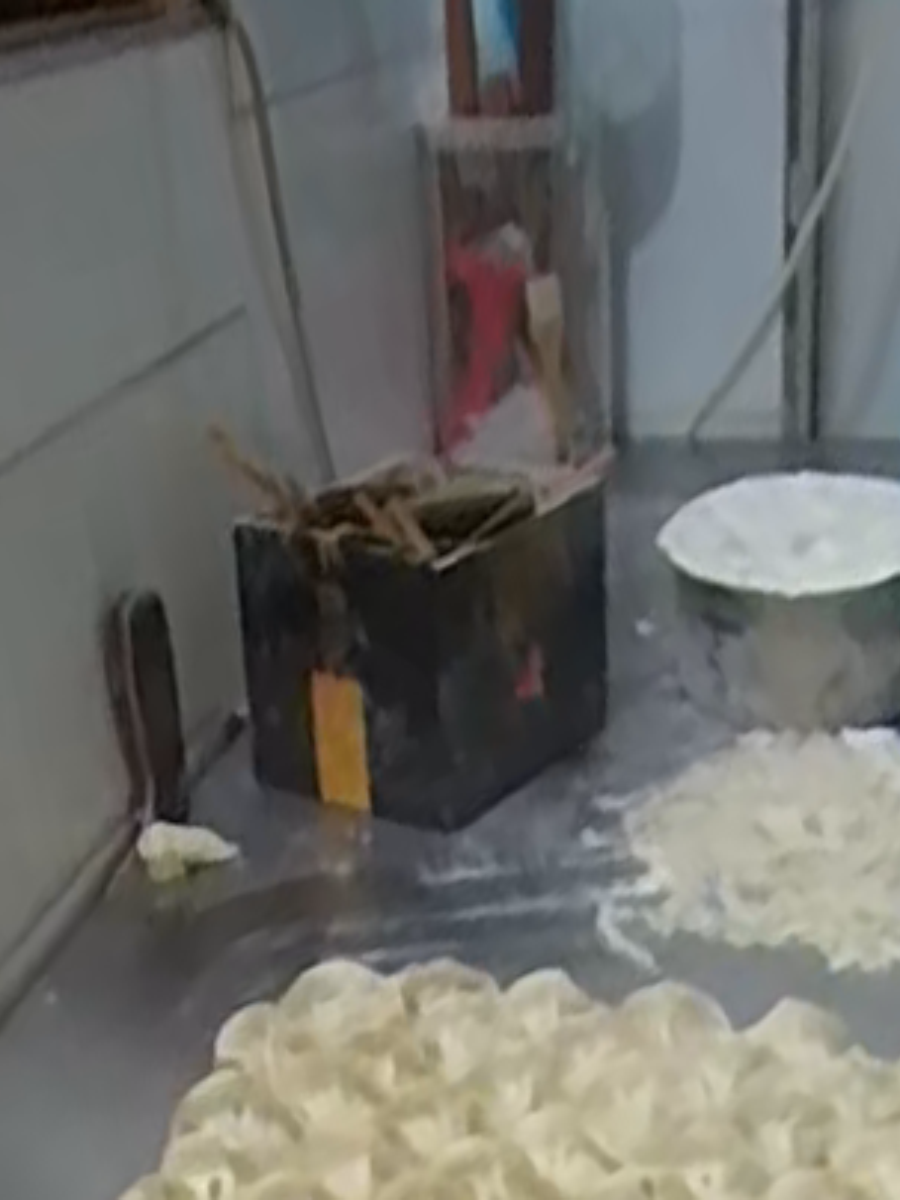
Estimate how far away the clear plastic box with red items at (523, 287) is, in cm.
129.7
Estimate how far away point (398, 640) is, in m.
0.86
